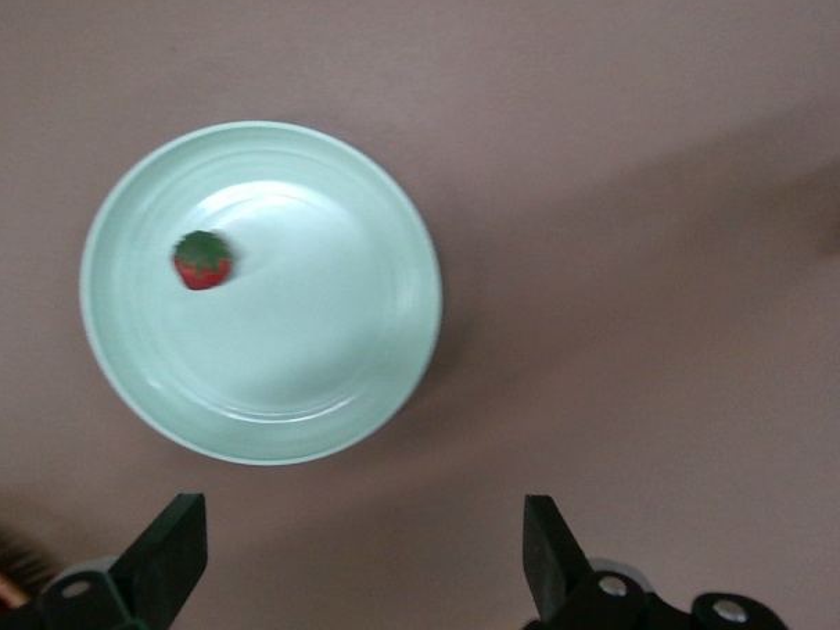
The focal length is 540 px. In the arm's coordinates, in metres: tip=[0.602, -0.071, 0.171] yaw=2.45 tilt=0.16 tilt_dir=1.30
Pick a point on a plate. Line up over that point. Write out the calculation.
Plate: pixel (320, 330)
Where the gripper would land: (364, 341)
Offset right in the picture ≈ -0.026 m
Offset up in the picture ≈ 0.007 m
Picture right, in the arm's axes = (cos(yaw), sin(yaw)) = (cos(2.45), sin(2.45)) = (-0.770, 0.638)
Picture up, in the arm's axes = (-sin(yaw), cos(yaw)) = (-0.638, -0.770)
Move = offset right * picture right + offset up * picture up = -0.026 * (-0.770, 0.638) + 0.007 * (-0.638, -0.770) = (0.016, -0.022) m
New position = tip + move = (0.602, -0.071) + (0.016, -0.022) = (0.618, -0.093) m
Length of the move = sqrt(0.016^2 + (-0.022)^2) = 0.027 m
Lined up before moving (within 0.02 m)? 0.027 >= 0.02, so no
